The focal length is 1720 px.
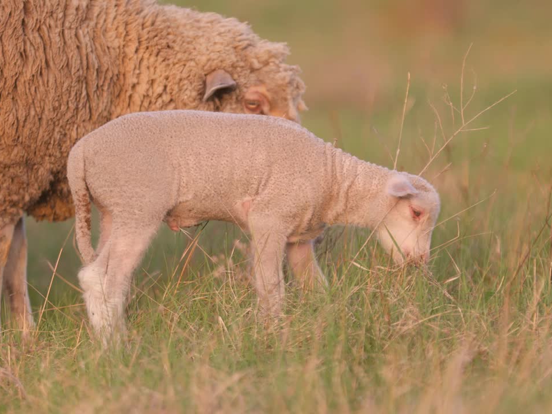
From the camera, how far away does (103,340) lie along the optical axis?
735cm

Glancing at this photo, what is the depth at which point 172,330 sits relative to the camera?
24.6 feet

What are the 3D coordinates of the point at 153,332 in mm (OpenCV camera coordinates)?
(-562, 575, 7874)

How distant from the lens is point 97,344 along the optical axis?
23.8 feet

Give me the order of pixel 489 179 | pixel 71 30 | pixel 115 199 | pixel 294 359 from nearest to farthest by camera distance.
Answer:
pixel 294 359 → pixel 115 199 → pixel 71 30 → pixel 489 179

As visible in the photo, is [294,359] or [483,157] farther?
[483,157]

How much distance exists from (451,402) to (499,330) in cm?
160

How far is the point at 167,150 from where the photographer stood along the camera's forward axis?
25.8 feet

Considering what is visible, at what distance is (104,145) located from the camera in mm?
7846

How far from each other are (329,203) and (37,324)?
155 centimetres

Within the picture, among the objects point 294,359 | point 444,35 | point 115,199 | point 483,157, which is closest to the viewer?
point 294,359

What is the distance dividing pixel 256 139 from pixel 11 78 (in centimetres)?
169

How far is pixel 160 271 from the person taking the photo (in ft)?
34.8

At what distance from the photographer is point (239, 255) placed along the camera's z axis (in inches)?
395

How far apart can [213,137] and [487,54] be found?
1485 inches

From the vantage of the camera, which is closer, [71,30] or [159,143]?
[159,143]

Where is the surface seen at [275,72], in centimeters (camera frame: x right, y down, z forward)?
(0, -80, 1021)

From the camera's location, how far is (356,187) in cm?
837

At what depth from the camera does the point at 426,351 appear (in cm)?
679

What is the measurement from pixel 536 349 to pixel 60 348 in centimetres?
219

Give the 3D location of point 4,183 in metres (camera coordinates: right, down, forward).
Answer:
(-1.44, -0.12, 9.13)

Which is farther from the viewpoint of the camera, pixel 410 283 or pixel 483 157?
pixel 483 157

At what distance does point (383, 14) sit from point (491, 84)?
22631mm
